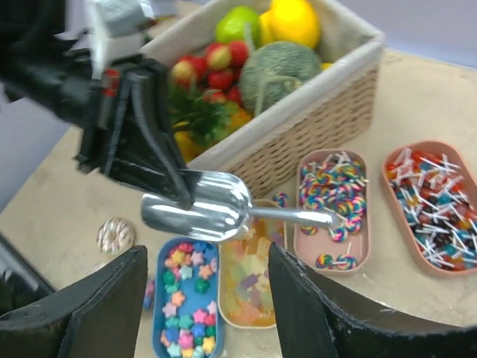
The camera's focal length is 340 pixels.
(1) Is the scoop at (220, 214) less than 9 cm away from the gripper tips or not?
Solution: no
